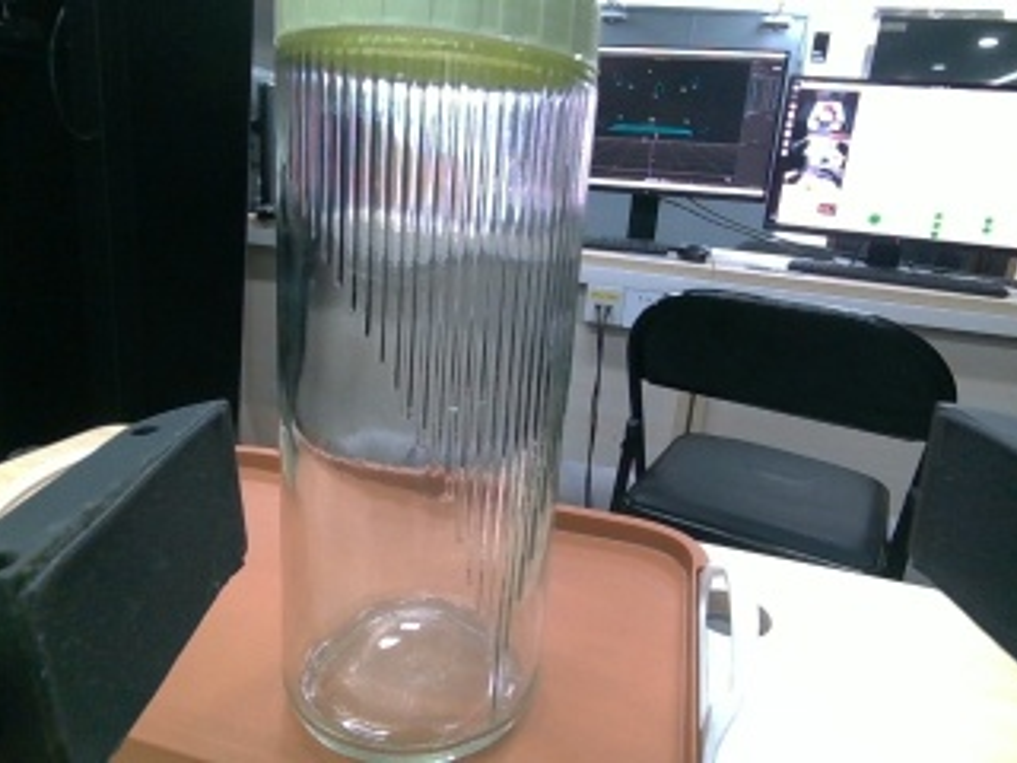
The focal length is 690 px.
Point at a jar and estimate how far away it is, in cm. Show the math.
Pixel: (430, 395)
Endpoints: (281, 381), (567, 381)
Size in pixels = 567 − 281 = 286 px
Physical size ≈ 7.1 cm
Depth = focal length × physical size ÷ size in pixels = 690 × 7.1 ÷ 286 = 17.1 cm
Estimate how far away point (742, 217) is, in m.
1.791
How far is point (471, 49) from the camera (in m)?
0.139
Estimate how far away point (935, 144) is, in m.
1.486
